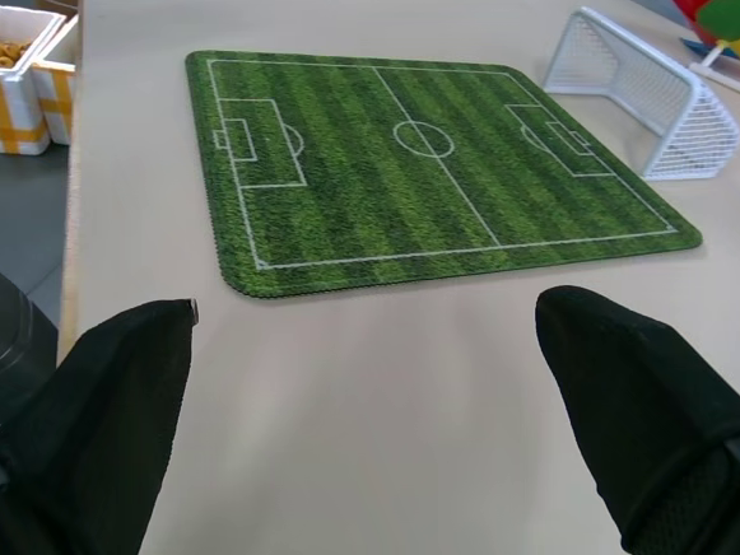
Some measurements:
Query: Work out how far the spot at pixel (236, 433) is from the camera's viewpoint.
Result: 13.3 centimeters
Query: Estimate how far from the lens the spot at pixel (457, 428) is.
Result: 14.7 centimeters
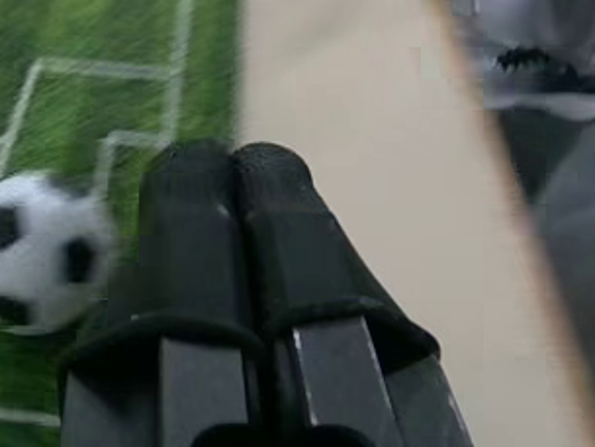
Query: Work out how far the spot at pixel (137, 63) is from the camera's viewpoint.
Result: 15.2 centimeters
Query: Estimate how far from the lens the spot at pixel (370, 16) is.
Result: 17.3 centimeters
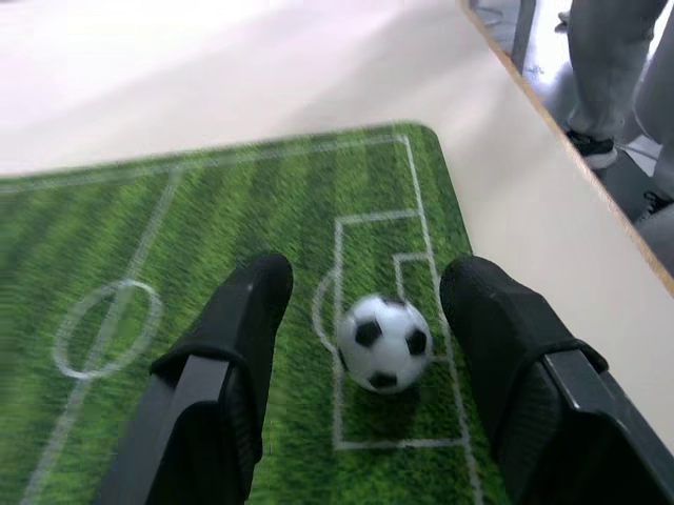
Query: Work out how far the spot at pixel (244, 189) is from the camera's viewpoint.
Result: 18.7 centimeters
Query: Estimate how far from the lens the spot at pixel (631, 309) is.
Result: 11.1 centimeters
